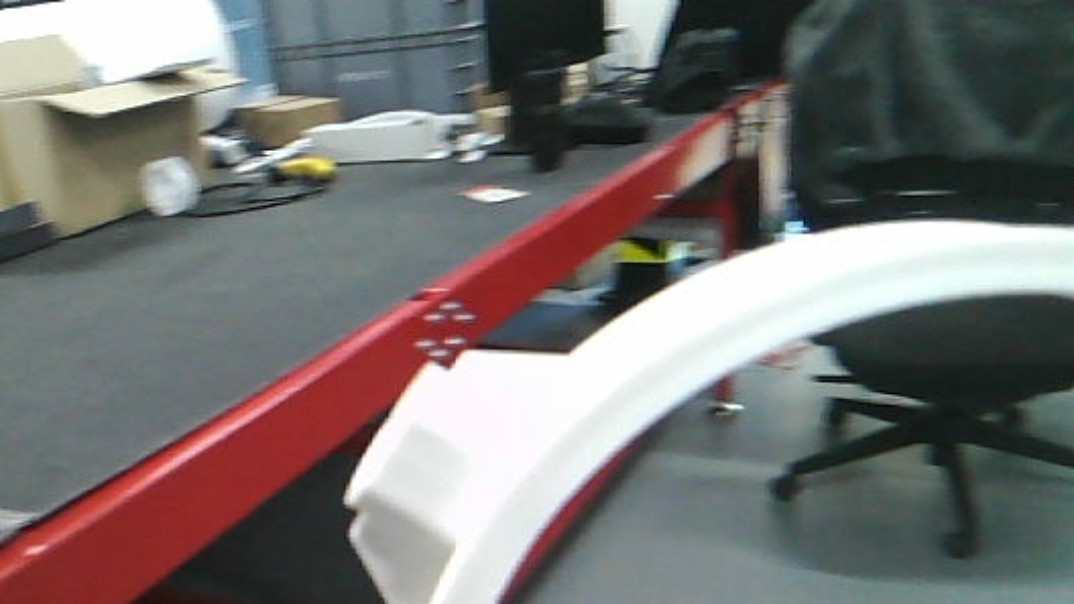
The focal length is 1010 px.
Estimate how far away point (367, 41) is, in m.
2.53
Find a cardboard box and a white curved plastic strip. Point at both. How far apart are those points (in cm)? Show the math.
Cardboard box: pixel (60, 143), depth ~ 173.7 cm
White curved plastic strip: pixel (489, 442), depth ~ 10.9 cm
Gap in the image plane ~ 79.1 cm
Depth gap = 173.7 - 10.9 = 162.8 cm
Distance = sqrt(gap in the image plane**2 + depth gap**2) = sqrt(79.1**2 + 162.8**2) = 181.0 cm
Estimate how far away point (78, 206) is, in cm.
178.4
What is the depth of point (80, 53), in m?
1.82
